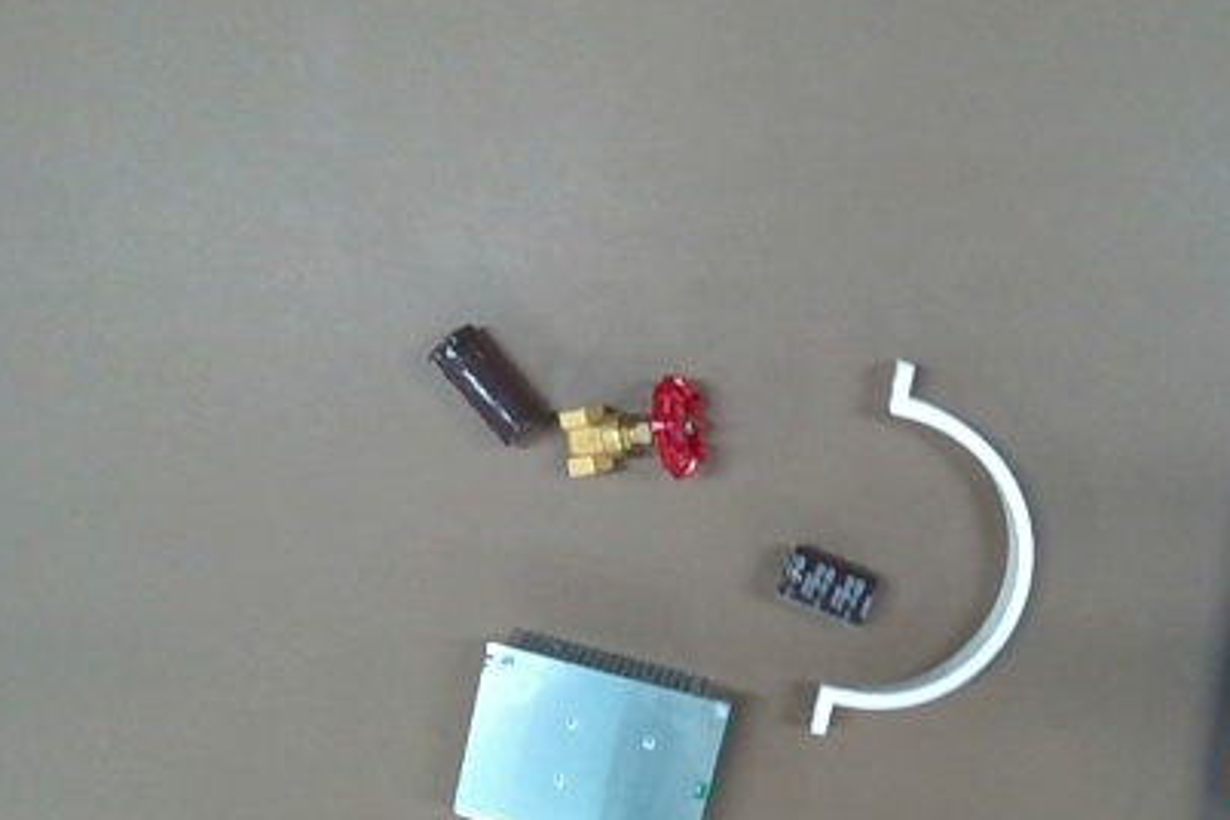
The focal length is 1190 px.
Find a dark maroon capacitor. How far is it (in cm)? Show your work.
Pixel: (469, 353)
Edge pixels: (451, 337), (530, 430)
Span in pixels = √((530 − 451)² + (430 − 337)²) = 122 px
Actual span ≈ 6.2 cm
Distance from the camera = focal length × actual span ÷ span in pixels = 1190 × 6.2 ÷ 122 = 60.5 cm
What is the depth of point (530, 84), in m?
0.600
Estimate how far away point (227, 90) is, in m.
0.611
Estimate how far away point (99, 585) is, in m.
0.665
